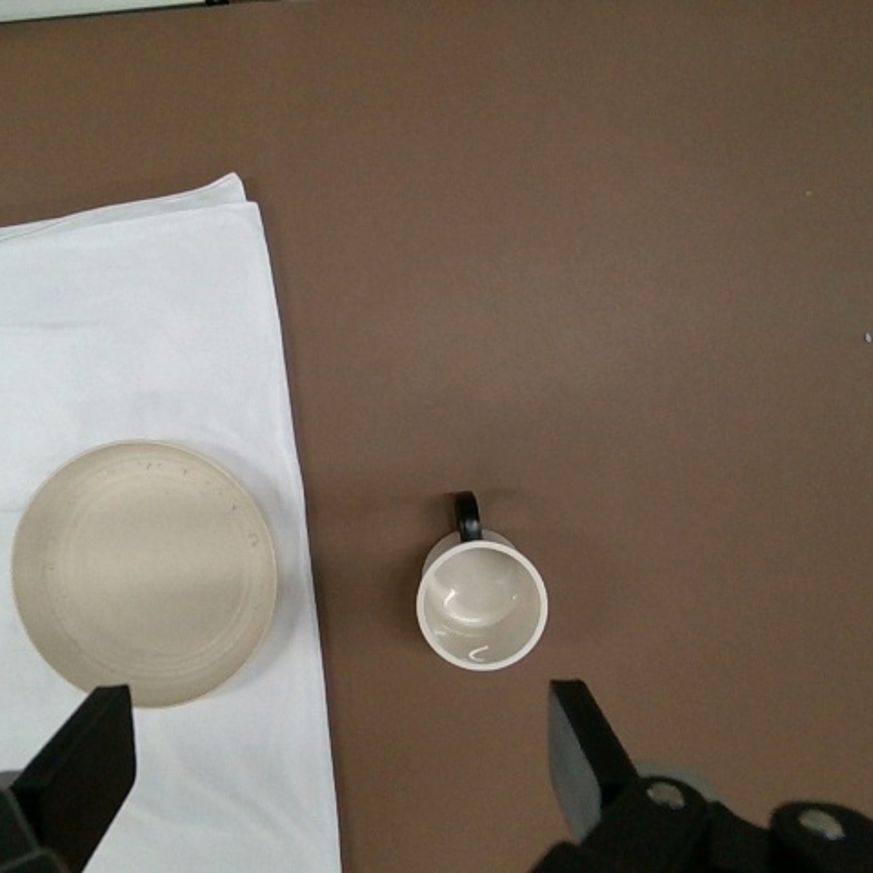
Q: I'm aiming for the mug at (481, 606): left or right from here?
A: From what I can see, right.
Q: How much farther forward along the approach axis is the mug at (481, 606) than the fingertips? Roughly is fine.
A: Close to 0.42m.
